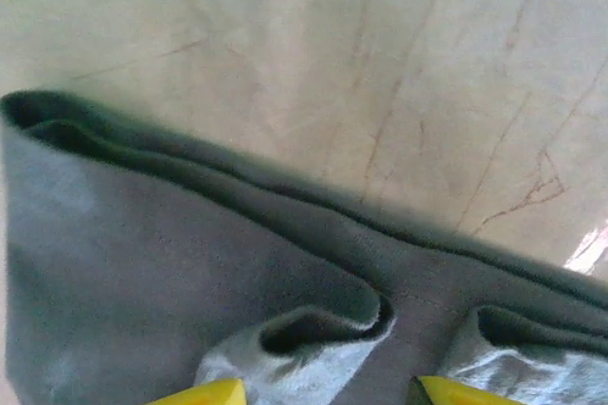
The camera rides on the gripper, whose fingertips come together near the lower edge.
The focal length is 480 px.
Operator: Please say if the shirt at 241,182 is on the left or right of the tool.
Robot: left
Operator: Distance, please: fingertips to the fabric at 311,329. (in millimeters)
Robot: 17
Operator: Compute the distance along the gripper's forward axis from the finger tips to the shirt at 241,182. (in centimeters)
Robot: 3.2
